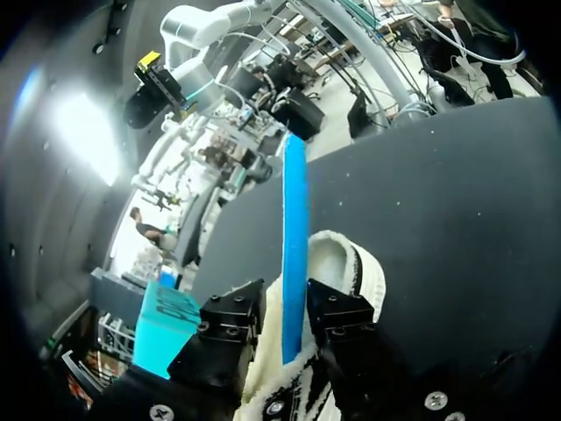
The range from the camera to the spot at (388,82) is 24.0 in.
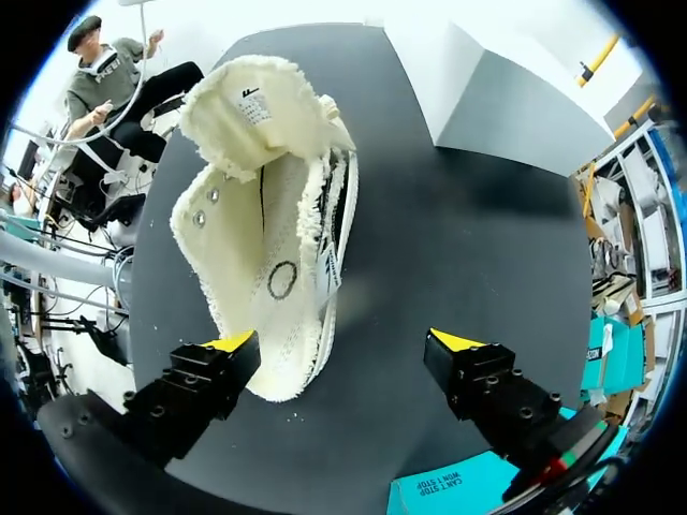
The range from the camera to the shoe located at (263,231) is 7.5 in.
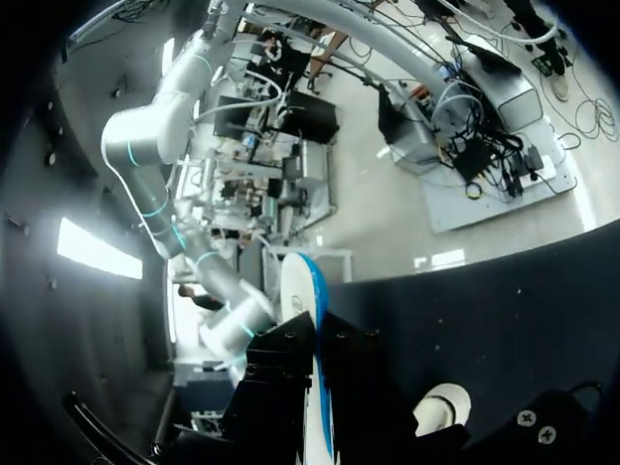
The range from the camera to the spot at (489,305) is 6.9 in.
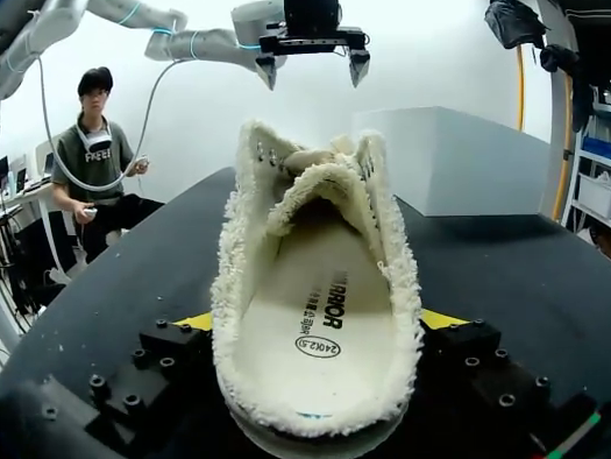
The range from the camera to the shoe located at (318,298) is 4.5 in.
